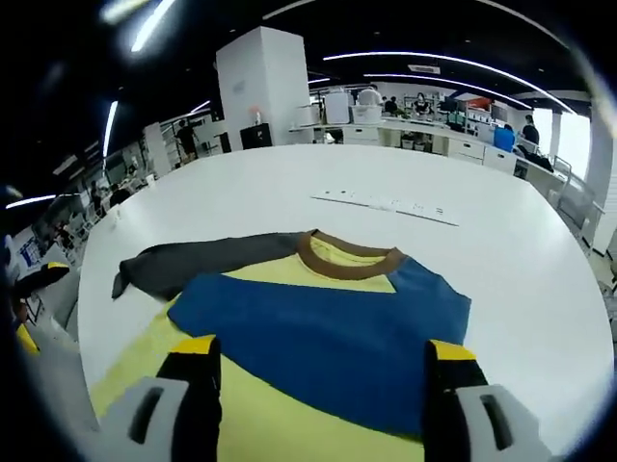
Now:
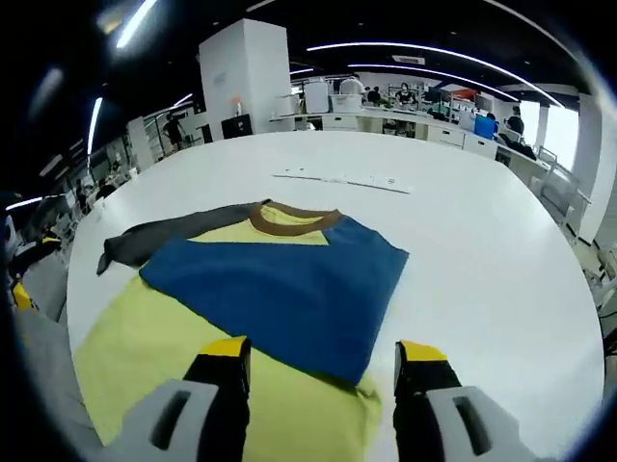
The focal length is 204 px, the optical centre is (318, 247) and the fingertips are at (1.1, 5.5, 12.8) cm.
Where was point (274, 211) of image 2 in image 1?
[326, 246]
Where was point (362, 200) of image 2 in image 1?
[412, 232]
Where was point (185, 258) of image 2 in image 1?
[223, 299]
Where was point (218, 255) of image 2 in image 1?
[264, 299]
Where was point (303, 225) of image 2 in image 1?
[363, 267]
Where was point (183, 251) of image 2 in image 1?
[220, 290]
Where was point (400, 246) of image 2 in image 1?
[462, 292]
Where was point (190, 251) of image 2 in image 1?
[229, 291]
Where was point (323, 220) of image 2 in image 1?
[385, 262]
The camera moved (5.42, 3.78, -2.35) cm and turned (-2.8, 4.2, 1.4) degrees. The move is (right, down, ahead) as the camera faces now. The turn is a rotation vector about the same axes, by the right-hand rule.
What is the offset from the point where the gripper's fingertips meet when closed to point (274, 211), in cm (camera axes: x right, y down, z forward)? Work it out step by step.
Same point in image 1: (326, 246)
Lens distortion: small
Corrected for the turn = (326, 246) rotated by (2.8, -4.2, -1.4) degrees = (311, 236)
Disparity in x = 311 - 274 = 37 px
Pixels from centre = 311 - 318 = -7 px
Depth = (focal length * move right - pixels from centre * move ahead) / disparity = (204 * 5.42 - (-7) * (-2.35)) / 37 = (1105.68 - 16.45) / 37 = 1089.23 / 37 = 29.4 cm
Right of the camera ≈ -6.6 cm
Down from the camera ≈ -5.4 cm
Offset = (right, down, depth) - fingertips = (-6.6, -5.4, 29.4) - (1.1, 5.5, 12.8) = (-7.7, -10.9, 16.6) cm
Between the fingers? no
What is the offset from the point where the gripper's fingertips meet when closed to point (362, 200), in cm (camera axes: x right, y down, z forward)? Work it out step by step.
Same point in image 1: (412, 232)
Lens distortion: too large to triangulate
Depth by eye ≈ 31.2 cm
Right of the camera ≈ 6.9 cm
Down from the camera ≈ -7.5 cm
Offset = (right, down, depth) - fingertips = (6.9, -7.5, 31.2) - (1.1, 5.5, 12.8) = (5.8, -13.0, 18.4) cm
Between the fingers? no
